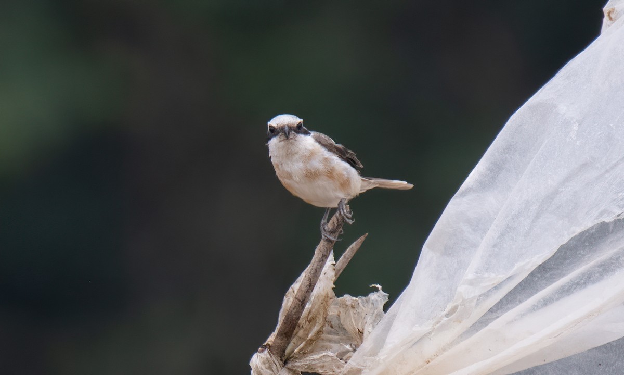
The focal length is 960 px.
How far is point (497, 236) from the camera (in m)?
0.52
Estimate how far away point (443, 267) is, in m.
0.53
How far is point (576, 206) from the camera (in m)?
0.51
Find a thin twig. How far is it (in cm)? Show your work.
Location: (305, 288)
Edge pixels: (275, 356), (347, 206)
Size in the image = √((347 − 275)² + (356 − 206)²) = 166 px
Real size ≈ 10.0 cm
Distance = focal length × real size / size in the image = 960 × 10.0 / 166 = 57.8 cm
